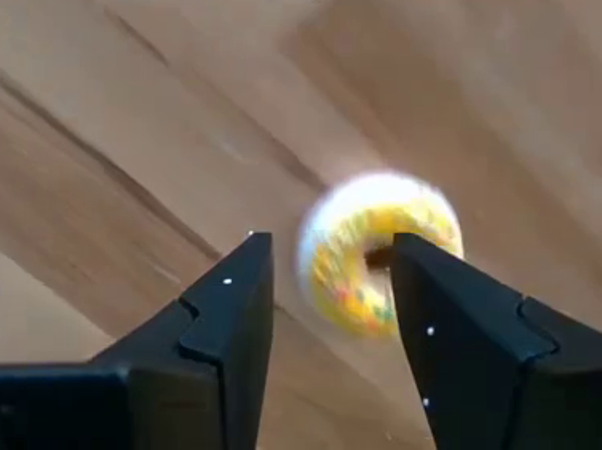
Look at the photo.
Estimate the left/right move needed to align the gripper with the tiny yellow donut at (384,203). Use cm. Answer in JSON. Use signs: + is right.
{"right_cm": 1.4}
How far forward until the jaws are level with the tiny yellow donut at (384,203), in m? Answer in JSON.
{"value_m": 0.032}
